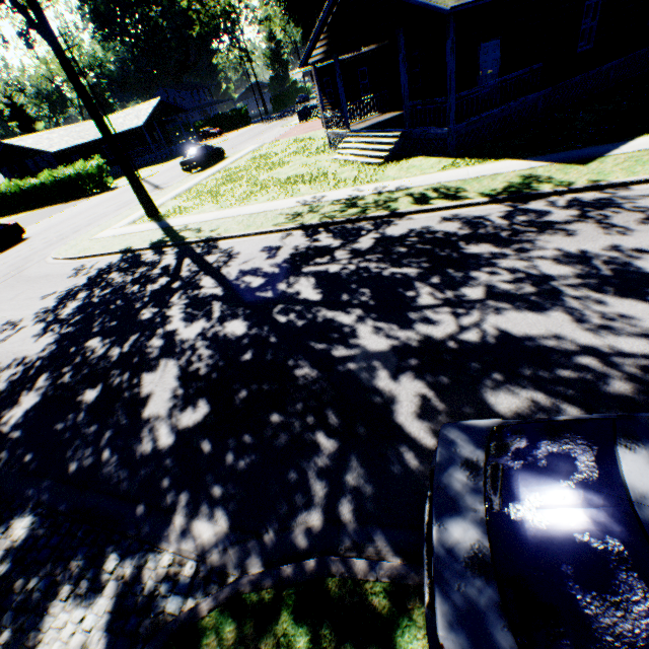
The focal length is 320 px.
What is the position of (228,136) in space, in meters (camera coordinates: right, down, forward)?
(-14.54, -28.55, 49.25)

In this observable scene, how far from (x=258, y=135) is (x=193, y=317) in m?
39.5

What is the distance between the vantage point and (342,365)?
5.44 m

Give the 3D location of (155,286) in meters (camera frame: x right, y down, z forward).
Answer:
(-5.28, -1.19, 10.15)

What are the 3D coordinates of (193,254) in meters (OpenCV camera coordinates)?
(-4.74, -2.54, 11.70)

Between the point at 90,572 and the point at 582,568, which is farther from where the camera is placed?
the point at 90,572

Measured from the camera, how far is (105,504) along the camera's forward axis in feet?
14.6

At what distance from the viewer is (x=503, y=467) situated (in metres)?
2.43

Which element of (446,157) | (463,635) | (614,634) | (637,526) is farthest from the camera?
(446,157)

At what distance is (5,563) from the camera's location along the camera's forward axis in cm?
411

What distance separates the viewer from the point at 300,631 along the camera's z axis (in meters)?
2.87

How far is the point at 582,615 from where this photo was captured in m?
1.68

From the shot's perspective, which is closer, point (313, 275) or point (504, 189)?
point (313, 275)

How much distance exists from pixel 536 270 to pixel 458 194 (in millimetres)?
4577

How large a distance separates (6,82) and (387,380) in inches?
4681

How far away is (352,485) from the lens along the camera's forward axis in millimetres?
3850

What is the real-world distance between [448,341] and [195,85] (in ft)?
309

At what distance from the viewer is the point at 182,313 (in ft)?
27.2

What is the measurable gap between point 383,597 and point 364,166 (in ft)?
51.9

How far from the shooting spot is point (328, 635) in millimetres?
2805

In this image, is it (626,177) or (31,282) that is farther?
(31,282)

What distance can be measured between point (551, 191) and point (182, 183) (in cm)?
2427

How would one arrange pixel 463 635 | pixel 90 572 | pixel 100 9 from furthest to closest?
pixel 100 9, pixel 90 572, pixel 463 635
